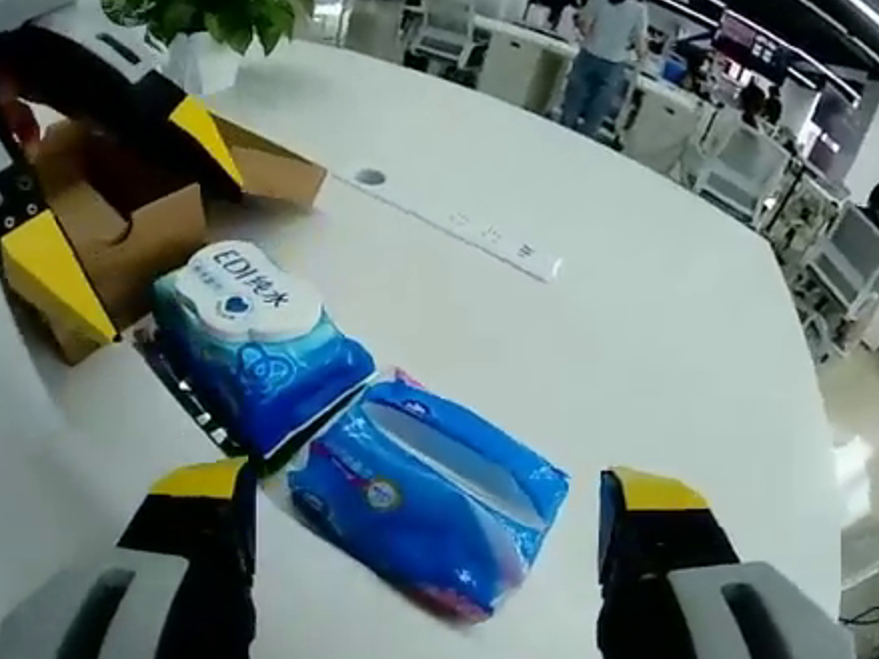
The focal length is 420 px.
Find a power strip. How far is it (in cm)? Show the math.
Location: (455, 223)
Edges: (354, 174), (558, 273)
Apparent size = √((558 - 354)² + (273 - 174)²) = 227 px
Real size ≈ 27.4 cm
Depth = focal length × real size / apparent size = 420 × 27.4 / 227 = 50.7 cm
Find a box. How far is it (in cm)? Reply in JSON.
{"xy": [135, 219], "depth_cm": 24.2}
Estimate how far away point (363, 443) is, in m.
0.196
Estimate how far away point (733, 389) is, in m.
0.361
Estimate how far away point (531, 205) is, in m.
0.560
